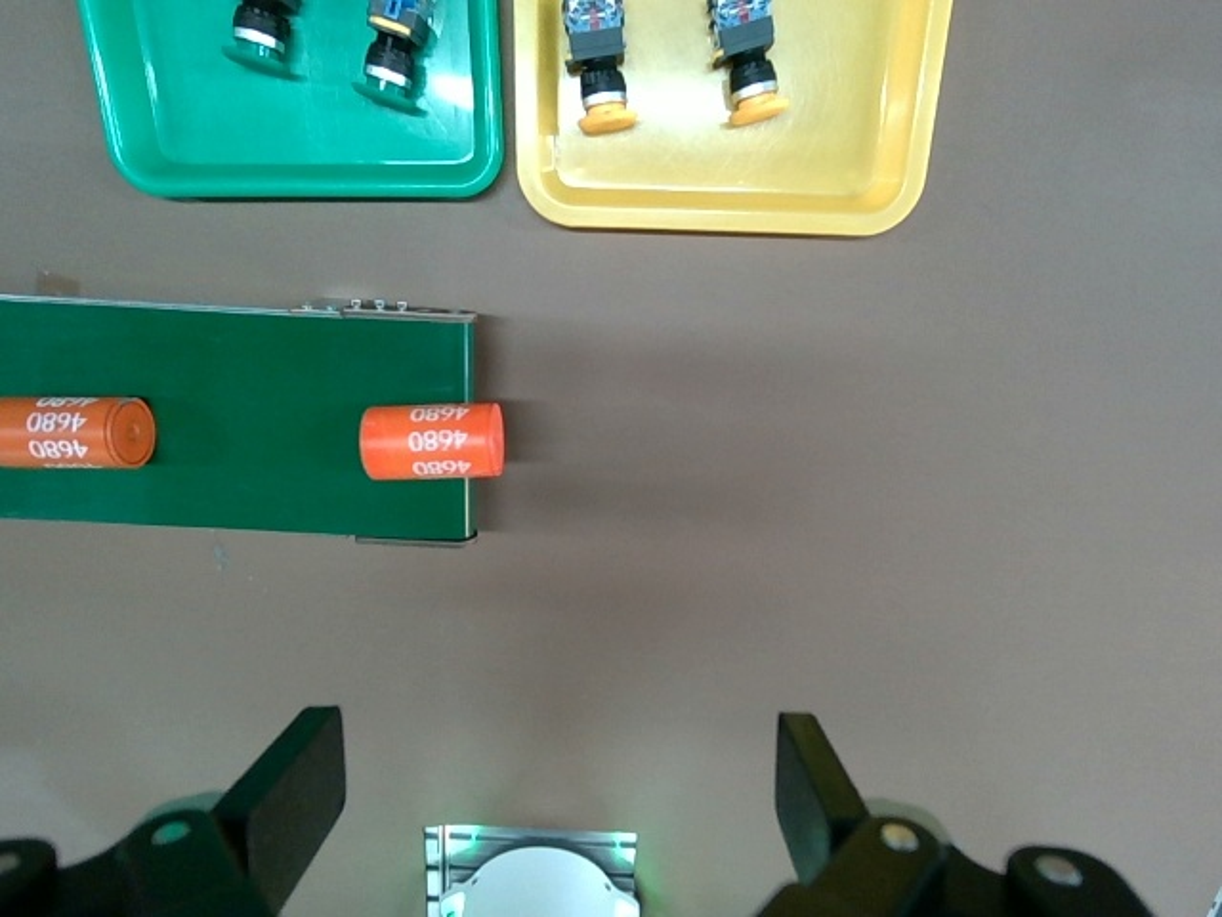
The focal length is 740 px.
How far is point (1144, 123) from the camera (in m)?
0.491
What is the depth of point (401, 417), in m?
0.461
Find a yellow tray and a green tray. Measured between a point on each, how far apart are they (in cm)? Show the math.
Yellow tray: at (837, 167), depth ≈ 49.9 cm
Green tray: at (197, 125), depth ≈ 48.7 cm
Gap in the image plane ≈ 43.0 cm
Depth gap = 49.9 - 48.7 = 1.2 cm
Straight-line distance = √(gap in the image plane² + depth gap²) = √(43.0² + 1.2²) = 43.0 cm
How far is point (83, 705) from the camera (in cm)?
63.6
